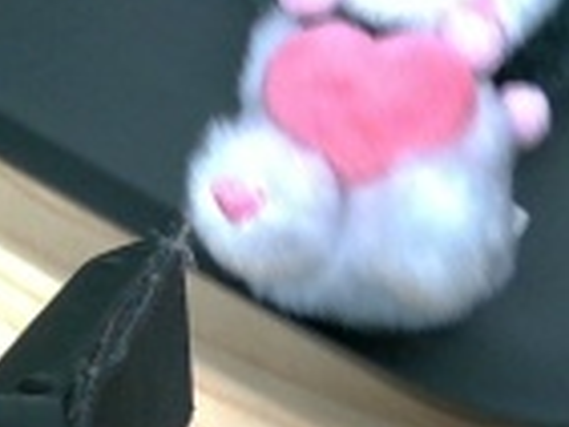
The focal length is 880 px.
Please tell me the depth of the plush toy seen at column 401, row 46 as seen from the camera. In centimetres, please. Number only.
13.4
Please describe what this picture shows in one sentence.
A fluffy, pale plush toy with a pink heart lies on a dark surface with a light wood-coloured edge, while a black gripper tip is visible at the lower left.
Assess if point column 26, row 211 is at a larger distance from the camera than point column 328, row 151.
Yes
What's the as-the-crow-flies distance from point column 328, row 151 to the plush toy seen at column 401, row 46? In centimetres, please. Number only.
2.0
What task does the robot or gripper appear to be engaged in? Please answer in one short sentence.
The gripper appears to be approaching a stuffed toy, possibly to pick it up.
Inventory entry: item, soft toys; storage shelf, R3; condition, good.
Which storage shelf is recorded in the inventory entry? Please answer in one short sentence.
The recorded storage shelf is R3.
hey which is further back, point column 345, row 42 or point column 42, row 102
point column 42, row 102
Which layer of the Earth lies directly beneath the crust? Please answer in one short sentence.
The mantle lies directly beneath the Earth's crust.
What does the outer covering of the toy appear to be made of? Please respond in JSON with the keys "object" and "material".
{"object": "toy", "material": "fluffy plush fabric"}
